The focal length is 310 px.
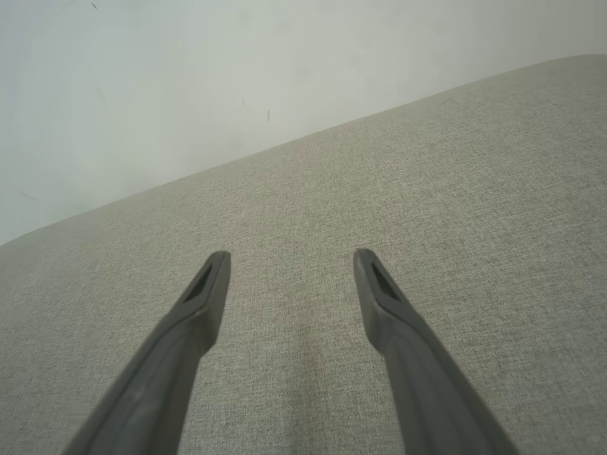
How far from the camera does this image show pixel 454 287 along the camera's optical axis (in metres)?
0.162

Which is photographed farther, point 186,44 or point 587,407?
point 186,44

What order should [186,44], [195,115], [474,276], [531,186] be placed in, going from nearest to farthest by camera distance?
[474,276]
[531,186]
[186,44]
[195,115]

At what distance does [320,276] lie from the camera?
0.197m

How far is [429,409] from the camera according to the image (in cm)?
5.8

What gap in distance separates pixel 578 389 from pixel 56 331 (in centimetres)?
33.3

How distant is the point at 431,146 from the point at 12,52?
0.678 meters

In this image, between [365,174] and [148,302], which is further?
[365,174]

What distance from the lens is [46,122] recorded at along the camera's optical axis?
575 mm

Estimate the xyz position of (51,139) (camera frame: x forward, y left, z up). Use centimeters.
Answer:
(59.2, 47.7, 16.7)

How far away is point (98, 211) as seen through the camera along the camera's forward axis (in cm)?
41.5

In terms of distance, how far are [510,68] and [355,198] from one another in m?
0.441

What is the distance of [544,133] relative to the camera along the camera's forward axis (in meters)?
0.237

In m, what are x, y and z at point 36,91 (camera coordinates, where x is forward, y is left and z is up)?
(0.547, 0.466, 0.238)

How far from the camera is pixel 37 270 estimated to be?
1.067ft

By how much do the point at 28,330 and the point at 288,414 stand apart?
0.252m

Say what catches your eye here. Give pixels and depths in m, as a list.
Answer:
- pale wall (151, 76): 0.528 m

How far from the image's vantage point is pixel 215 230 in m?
0.277
